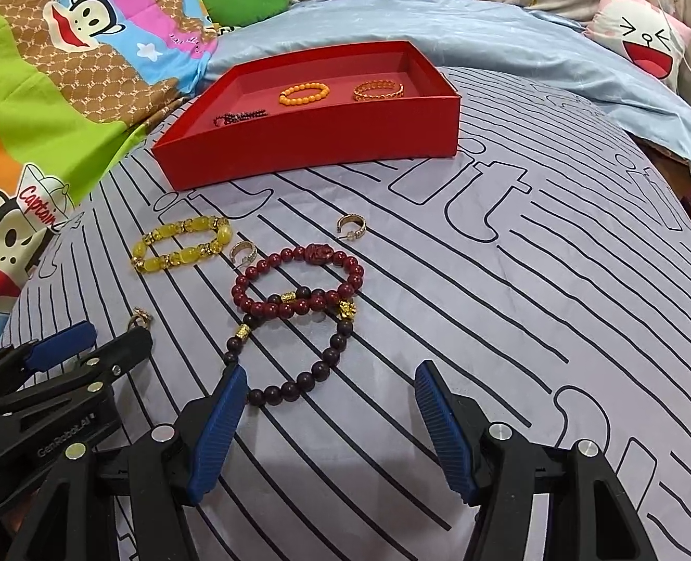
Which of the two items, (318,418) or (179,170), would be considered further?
(179,170)

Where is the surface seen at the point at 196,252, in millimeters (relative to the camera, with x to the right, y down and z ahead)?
(-97, -19, 195)

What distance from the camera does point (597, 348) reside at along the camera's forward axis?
0.124 meters

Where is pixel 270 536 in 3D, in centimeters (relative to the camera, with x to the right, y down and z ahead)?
(-2.9, 10.3, 9.7)

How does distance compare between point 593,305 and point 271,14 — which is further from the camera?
point 271,14

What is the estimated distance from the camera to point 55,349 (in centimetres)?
13.6

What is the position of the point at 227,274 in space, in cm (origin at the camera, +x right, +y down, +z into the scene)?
(-7.1, -0.4, 18.6)

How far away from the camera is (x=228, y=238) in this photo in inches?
7.89

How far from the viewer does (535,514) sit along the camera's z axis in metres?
0.090

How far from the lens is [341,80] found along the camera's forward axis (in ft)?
1.190

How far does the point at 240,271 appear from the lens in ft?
0.612

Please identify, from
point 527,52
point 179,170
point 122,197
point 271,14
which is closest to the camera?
point 179,170

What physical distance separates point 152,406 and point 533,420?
18.4 centimetres

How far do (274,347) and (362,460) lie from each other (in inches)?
2.72

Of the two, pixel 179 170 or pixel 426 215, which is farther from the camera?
pixel 179 170

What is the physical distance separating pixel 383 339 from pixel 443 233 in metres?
0.075

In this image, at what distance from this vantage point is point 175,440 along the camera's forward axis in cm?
6.7

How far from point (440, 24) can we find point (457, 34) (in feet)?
0.362

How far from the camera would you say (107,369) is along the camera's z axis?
11.1 cm

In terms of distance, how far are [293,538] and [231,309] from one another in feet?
0.397

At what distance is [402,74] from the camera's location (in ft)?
1.174

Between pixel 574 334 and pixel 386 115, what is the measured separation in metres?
0.176

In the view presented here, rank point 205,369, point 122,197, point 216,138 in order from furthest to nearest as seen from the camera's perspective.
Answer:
point 122,197 > point 216,138 > point 205,369
